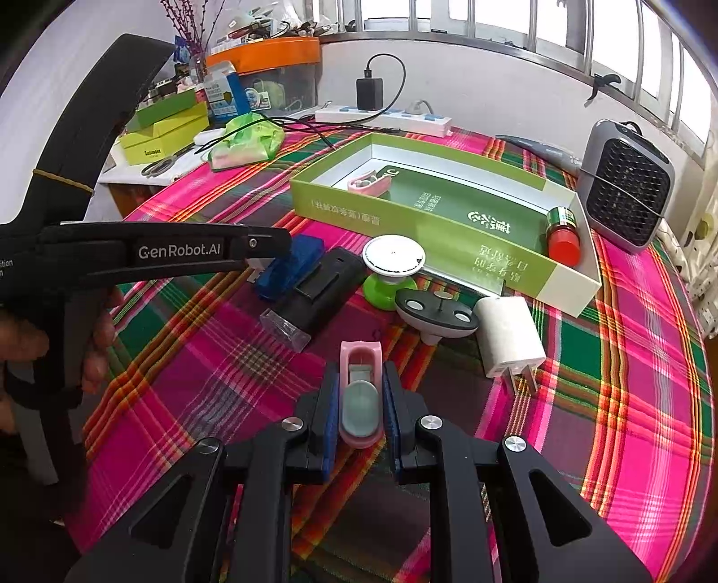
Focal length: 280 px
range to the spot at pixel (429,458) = 7 cm
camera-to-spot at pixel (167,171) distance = 38 cm
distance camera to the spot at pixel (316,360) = 14 cm
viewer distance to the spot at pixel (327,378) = 10 cm
